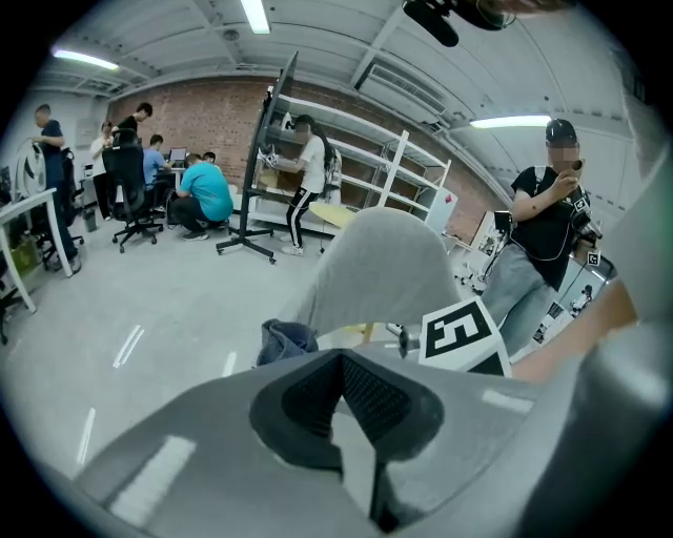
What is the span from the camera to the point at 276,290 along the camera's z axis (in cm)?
115.2

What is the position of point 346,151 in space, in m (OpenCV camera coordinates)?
(0.133, -1.762, 2.012)

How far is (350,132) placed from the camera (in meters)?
2.081

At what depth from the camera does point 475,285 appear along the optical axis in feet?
8.468

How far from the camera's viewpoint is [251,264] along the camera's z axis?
133.5 centimetres

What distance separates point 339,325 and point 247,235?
68.88 inches

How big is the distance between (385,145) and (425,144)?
0.888m

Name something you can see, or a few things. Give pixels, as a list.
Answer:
- cloth [284,338]

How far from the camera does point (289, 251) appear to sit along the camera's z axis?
171.7cm

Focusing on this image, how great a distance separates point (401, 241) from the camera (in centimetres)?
31.8

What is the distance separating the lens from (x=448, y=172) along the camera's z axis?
259.5cm

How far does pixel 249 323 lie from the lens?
2.758 ft

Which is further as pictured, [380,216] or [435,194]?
[435,194]

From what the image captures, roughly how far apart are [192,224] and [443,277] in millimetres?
2071

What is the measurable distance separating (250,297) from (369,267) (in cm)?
98.2

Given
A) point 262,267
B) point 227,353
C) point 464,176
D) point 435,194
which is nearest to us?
point 227,353

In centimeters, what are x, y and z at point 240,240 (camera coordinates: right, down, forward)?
(-96.9, -30.8, 142.2)

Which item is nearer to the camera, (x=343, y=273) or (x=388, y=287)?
(x=343, y=273)
